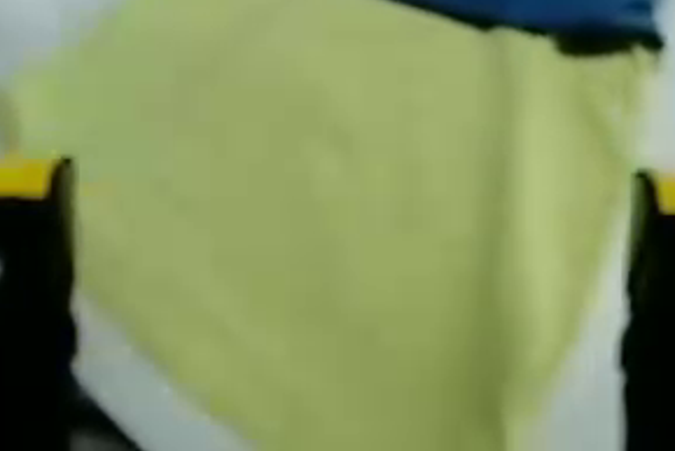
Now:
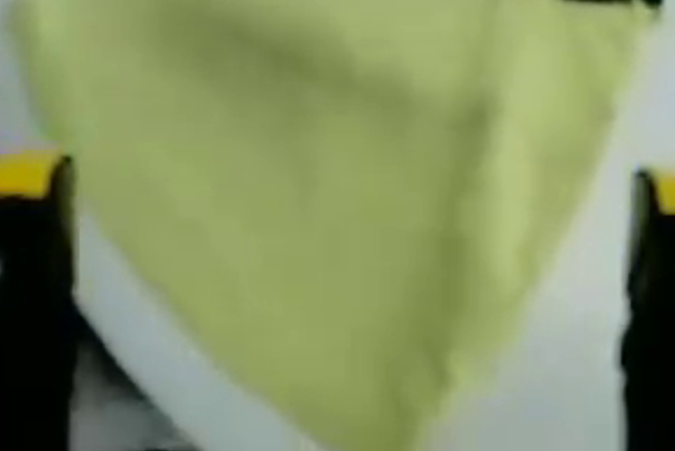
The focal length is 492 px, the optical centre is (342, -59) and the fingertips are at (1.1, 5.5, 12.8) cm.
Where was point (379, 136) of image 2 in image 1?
[396, 209]
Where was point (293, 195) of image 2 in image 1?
[312, 275]
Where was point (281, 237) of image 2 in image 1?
[305, 318]
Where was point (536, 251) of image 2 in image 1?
[573, 307]
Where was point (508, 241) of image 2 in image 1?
[543, 300]
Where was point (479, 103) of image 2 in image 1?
[496, 167]
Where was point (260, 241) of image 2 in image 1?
[282, 324]
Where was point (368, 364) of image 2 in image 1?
[417, 434]
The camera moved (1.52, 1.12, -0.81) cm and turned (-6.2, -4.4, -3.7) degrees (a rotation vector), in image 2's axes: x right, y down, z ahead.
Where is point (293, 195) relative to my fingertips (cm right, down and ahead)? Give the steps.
Match in image 1: (312, 275)
Lens distortion: significant, but it mostly cancels in the depth
Corrected for the turn = (312, 275) rotated by (6.2, 4.4, 3.7) degrees = (332, 200)
Parallax in x = 332 − 293 = 39 px
Pixels from centre = 332 − 342 = -10 px
Depth = (focal length × move right − pixels from centre × move ahead) / parallax = (492 × 1.52 − (-10) × (-0.81)) / 39 = (747.84 − 8.1) / 39 = 739.74 / 39 = 19.0 cm
Right of the camera ≈ -2.1 cm
Down from the camera ≈ 10.8 cm
From the fingertips = (right, down, depth) − fingertips = (-2.1, 10.8, 19.0) − (1.1, 5.5, 12.8) = (-3.2, 5.3, 6.2) cm
Between the fingers? no
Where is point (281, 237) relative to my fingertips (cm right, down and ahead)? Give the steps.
Match in image 1: (305, 318)
Lens distortion: significant, but it mostly cancels in the depth
Corrected for the turn = (305, 318) rotated by (6.2, 4.4, 3.7) degrees = (323, 237)
Parallax in x = 323 − 281 = 42 px
Pixels from centre = 323 − 342 = -19 px
Depth = (focal length × move right − pixels from centre × move ahead) / parallax = (492 × 1.52 − (-19) × (-0.81)) / 42 = (747.84 − 15.39) / 42 = 732.45 / 42 = 17.4 cm
Right of the camera ≈ -2.5 cm
Down from the camera ≈ 12.0 cm
From the fingertips = (right, down, depth) − fingertips = (-2.5, 12.0, 17.4) − (1.1, 5.5, 12.8) = (-3.6, 6.5, 4.6) cm
Between the fingers? no
